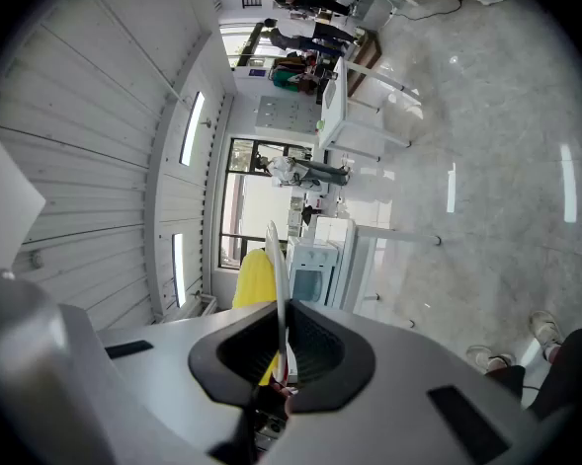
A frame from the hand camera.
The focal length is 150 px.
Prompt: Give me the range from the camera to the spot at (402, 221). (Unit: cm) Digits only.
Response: 121.6

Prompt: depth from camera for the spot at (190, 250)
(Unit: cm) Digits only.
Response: 292.1

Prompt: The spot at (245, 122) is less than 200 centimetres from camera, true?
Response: no

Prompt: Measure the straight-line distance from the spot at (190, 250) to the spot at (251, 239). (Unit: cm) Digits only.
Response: 157.6

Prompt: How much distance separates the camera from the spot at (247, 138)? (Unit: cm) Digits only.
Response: 354.2

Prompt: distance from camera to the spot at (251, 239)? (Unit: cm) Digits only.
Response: 397.3

